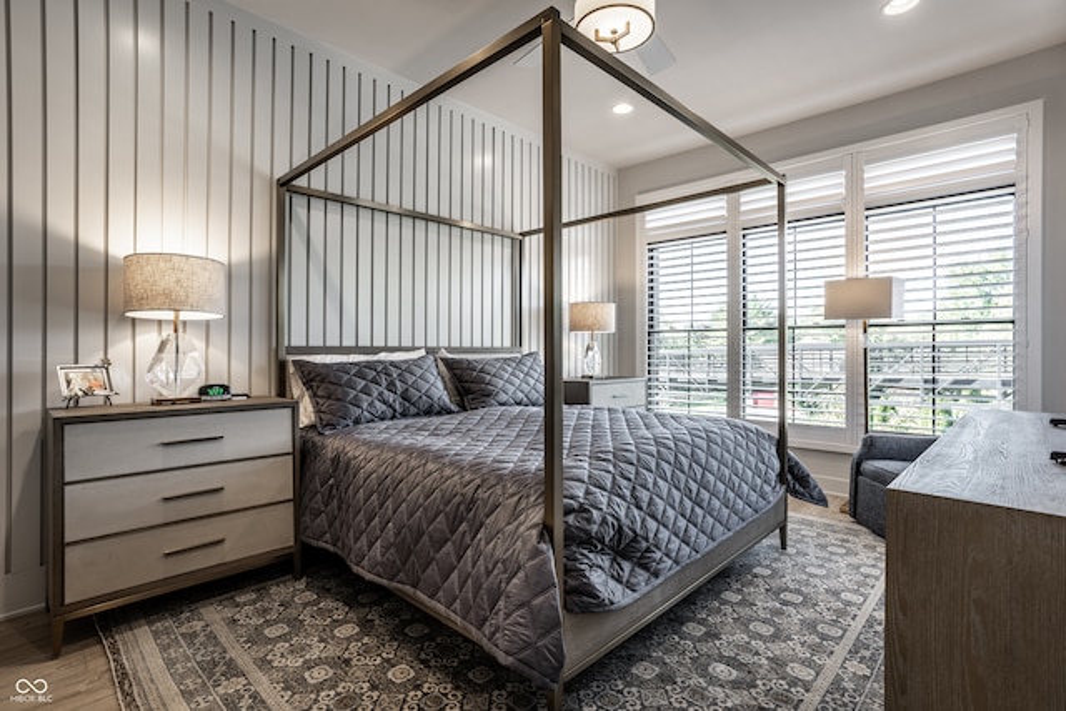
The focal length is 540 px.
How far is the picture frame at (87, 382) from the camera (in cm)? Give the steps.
Edges: (60, 393), (117, 393)
True size: about 22.9 cm
Apparent size = 117 - 60 = 57 px
Distance from the camera = focal length * true size / apparent size = 540 * 22.9 / 57 = 216.9 cm
